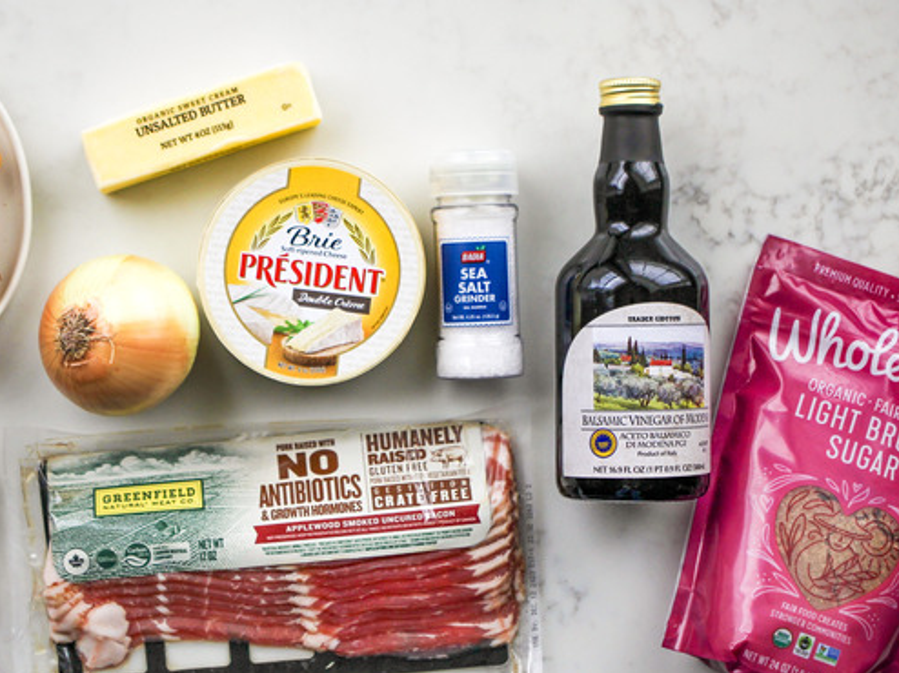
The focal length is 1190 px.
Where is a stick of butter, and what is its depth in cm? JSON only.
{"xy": [201, 126], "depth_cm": 61.7}
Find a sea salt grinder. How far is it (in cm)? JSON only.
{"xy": [477, 264], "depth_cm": 59.2}
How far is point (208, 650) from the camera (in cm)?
65.2
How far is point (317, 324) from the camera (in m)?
0.60
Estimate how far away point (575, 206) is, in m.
0.65
